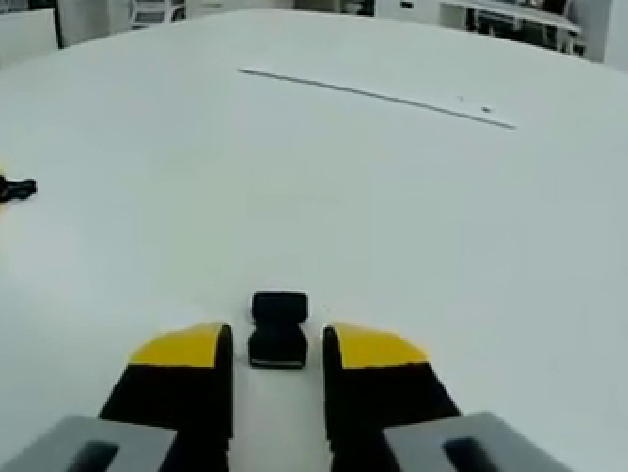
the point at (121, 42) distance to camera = 25.4 inches
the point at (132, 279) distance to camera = 6.6 inches
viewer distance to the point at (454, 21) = 88.3 inches
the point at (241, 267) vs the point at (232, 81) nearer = The point at (241, 267)
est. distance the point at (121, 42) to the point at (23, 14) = 63.5 inches
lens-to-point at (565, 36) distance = 90.2 inches
